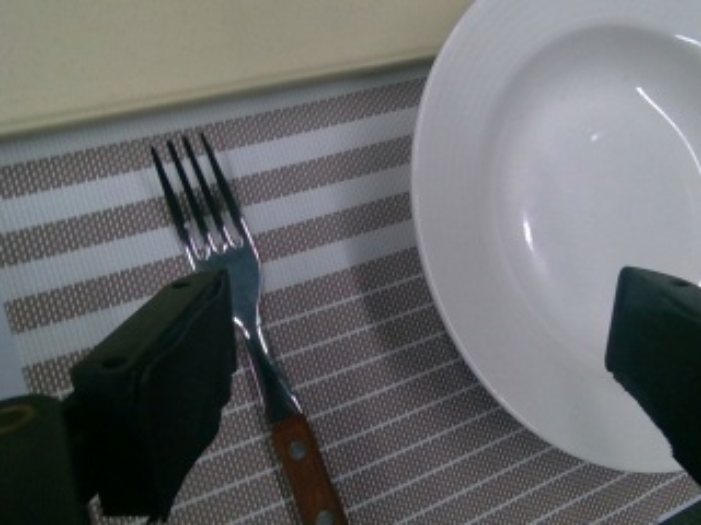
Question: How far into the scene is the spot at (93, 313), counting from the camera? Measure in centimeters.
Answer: ~17.1 cm.

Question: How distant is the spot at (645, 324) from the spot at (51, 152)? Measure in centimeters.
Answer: ~18.7 cm.

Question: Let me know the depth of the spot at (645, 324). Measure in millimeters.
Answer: ~85 mm.

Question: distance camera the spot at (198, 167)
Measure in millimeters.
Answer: ~178 mm.

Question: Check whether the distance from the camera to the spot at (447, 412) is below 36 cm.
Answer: Yes.

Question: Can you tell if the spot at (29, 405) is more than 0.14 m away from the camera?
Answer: No.

